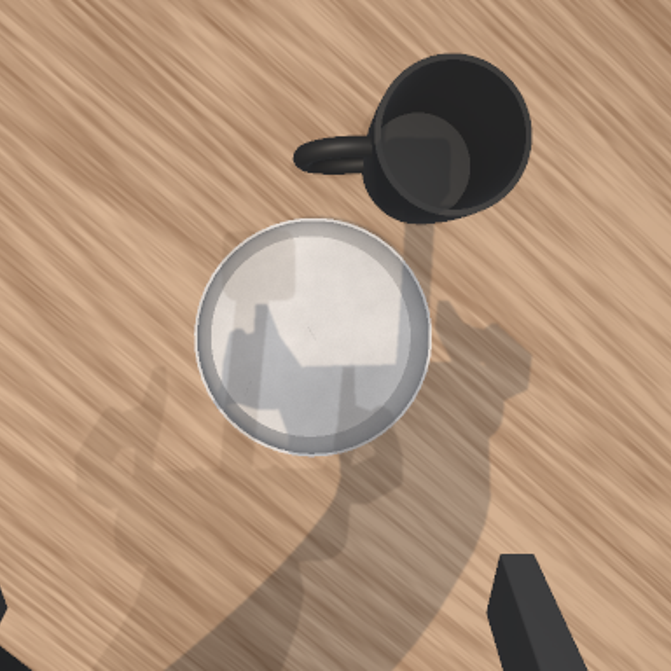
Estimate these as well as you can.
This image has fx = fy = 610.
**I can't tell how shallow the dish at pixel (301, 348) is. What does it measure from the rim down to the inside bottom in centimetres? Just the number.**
1.5

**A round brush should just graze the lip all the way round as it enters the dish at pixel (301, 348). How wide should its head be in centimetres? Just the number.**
12.5

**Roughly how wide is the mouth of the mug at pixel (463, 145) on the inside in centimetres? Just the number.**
6.9

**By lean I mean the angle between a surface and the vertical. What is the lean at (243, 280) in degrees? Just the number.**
89

